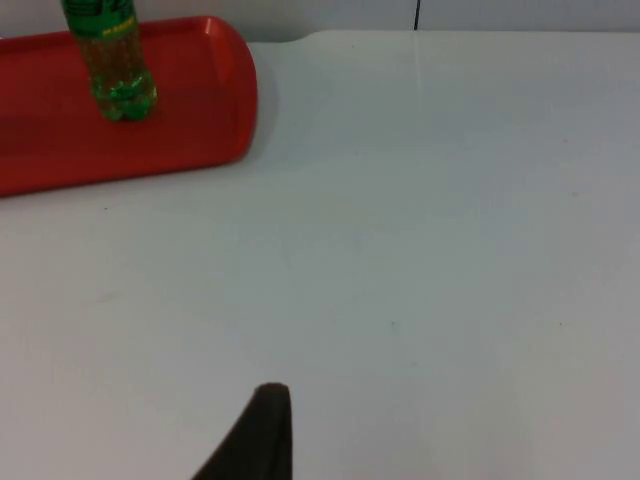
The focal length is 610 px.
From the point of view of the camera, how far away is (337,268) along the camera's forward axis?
50.3 cm

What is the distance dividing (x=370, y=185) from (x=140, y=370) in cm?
26.2

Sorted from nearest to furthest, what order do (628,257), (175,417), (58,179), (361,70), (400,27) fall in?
(175,417) < (628,257) < (58,179) < (361,70) < (400,27)

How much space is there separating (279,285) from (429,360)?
0.435 feet

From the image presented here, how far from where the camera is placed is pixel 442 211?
1.783 feet

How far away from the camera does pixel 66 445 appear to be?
0.409 m

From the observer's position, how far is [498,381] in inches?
17.16

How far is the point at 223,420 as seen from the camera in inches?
16.48

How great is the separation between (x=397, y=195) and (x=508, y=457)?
24.9 centimetres

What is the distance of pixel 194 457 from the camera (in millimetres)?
402

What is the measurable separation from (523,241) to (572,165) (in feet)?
0.379

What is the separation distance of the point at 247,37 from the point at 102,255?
37.0 cm

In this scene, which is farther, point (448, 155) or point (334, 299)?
point (448, 155)

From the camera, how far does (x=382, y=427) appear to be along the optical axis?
1.358 ft

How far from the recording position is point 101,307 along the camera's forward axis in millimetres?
480

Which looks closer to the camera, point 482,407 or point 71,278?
point 482,407

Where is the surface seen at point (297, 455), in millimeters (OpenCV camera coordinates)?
(-14, 130, 402)

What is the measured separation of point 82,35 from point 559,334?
47.6 centimetres

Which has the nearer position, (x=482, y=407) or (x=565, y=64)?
(x=482, y=407)

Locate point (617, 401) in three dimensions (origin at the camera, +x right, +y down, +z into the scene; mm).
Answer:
(206, 100, 425)

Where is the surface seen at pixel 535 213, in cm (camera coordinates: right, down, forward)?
(19.1, -3.9, 54.1)

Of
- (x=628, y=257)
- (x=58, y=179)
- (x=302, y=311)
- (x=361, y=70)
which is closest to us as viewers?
(x=302, y=311)

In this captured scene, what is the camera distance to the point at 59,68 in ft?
2.245
